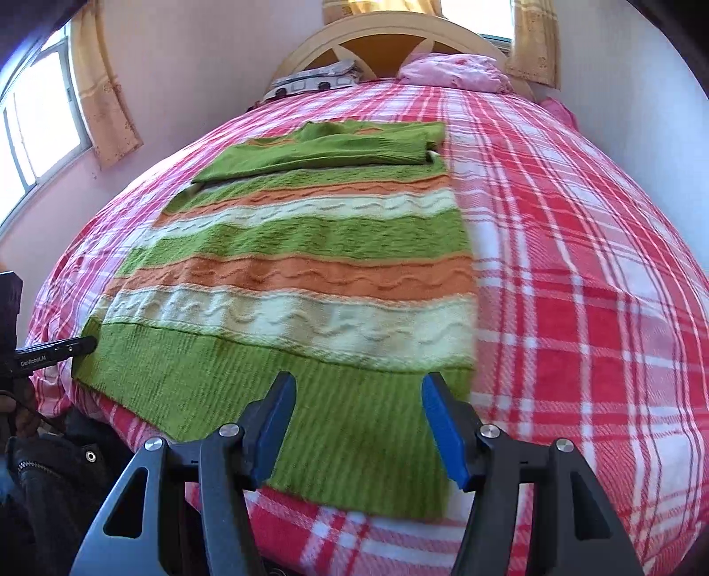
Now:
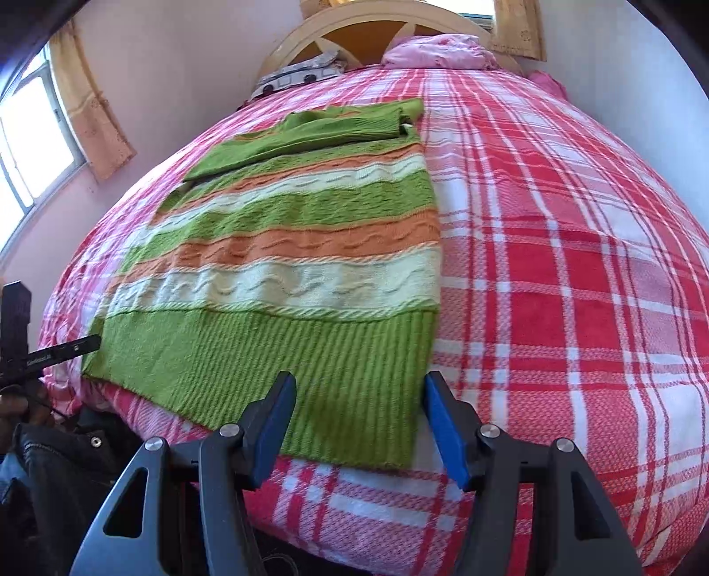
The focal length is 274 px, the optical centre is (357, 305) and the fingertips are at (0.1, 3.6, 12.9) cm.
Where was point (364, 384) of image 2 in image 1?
[401, 437]
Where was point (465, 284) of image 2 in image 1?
[496, 338]
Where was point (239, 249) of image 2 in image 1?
[259, 273]
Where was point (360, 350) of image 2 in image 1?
[396, 402]
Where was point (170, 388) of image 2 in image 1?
[180, 419]
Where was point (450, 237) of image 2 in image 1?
[483, 287]
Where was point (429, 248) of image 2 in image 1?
[466, 300]
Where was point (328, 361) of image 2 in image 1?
[362, 411]
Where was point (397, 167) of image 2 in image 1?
[427, 201]
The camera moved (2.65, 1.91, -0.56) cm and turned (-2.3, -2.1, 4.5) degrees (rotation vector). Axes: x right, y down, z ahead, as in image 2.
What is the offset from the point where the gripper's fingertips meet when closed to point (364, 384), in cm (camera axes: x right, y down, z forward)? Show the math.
In image 1: (401, 437)
Lens distortion: too large to triangulate
Estimated depth ≈ 12.6 cm
Right of the camera ≈ 0.3 cm
Down from the camera ≈ 3.8 cm
From the fingertips = (right, down, depth) - fingertips = (0.3, 3.8, 12.6) - (0.1, 3.6, 12.9) = (0.2, 0.2, -0.3) cm
Between the fingers? yes
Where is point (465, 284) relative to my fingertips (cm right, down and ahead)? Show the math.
In image 1: (496, 338)
Lens distortion: too large to triangulate
Estimated depth ≈ 14.9 cm
Right of the camera ≈ 6.3 cm
Down from the camera ≈ -1.2 cm
From the fingertips = (right, down, depth) - fingertips = (6.3, -1.2, 14.9) - (0.1, 3.6, 12.9) = (6.2, -4.8, 2.0) cm
Between the fingers? no
